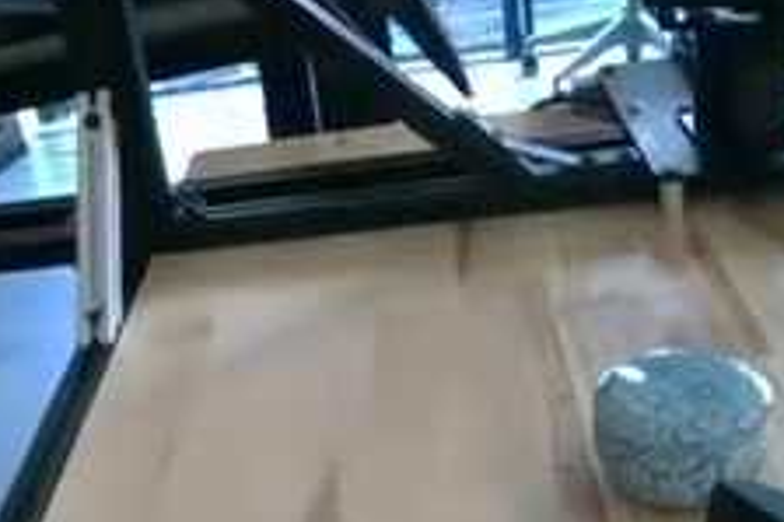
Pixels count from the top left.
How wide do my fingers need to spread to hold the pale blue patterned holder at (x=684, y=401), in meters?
0.059 m or so.
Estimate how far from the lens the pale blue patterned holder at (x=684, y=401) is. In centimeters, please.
Maybe 40.8 cm.
